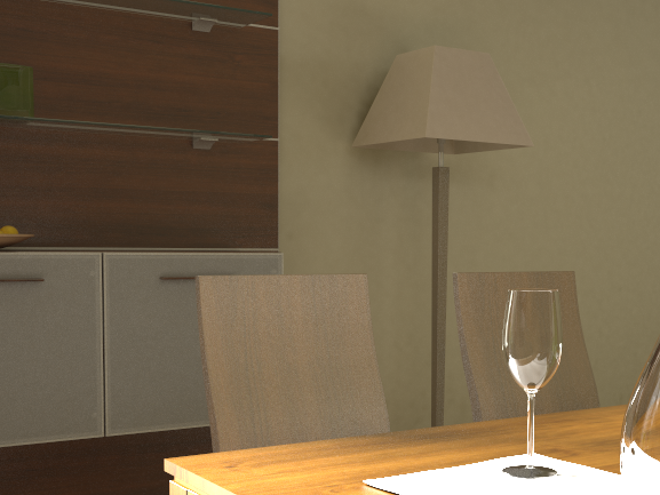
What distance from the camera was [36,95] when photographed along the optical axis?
3401 mm

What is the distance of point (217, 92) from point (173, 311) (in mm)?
882

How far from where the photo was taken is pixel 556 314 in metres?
1.22

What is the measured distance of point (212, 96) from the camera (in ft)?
12.1

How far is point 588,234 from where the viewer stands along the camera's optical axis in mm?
4686

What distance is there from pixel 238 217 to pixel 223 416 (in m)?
2.02

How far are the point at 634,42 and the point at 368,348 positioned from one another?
11.0 ft

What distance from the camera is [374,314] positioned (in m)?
4.10

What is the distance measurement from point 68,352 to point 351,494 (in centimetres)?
211

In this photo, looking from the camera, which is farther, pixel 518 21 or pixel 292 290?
pixel 518 21

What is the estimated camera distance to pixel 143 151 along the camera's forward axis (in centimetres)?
358

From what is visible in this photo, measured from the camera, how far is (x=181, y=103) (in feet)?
12.0

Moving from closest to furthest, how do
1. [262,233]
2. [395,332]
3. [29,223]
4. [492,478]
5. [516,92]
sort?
[492,478], [29,223], [262,233], [395,332], [516,92]

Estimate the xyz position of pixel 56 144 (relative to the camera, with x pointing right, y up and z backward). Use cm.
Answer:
(-89, 33, -343)

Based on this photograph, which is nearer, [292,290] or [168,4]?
[292,290]

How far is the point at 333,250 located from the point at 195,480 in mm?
2751

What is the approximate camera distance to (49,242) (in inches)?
135

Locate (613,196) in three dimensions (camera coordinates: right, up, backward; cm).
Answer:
(135, 25, -476)

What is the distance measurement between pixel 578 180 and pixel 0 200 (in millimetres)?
2551

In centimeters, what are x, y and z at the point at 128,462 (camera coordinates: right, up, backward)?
(-70, -75, -355)

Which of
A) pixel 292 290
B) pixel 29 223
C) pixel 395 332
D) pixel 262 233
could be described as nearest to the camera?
pixel 292 290

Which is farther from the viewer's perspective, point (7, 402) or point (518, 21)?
point (518, 21)

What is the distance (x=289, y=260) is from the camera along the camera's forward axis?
390cm
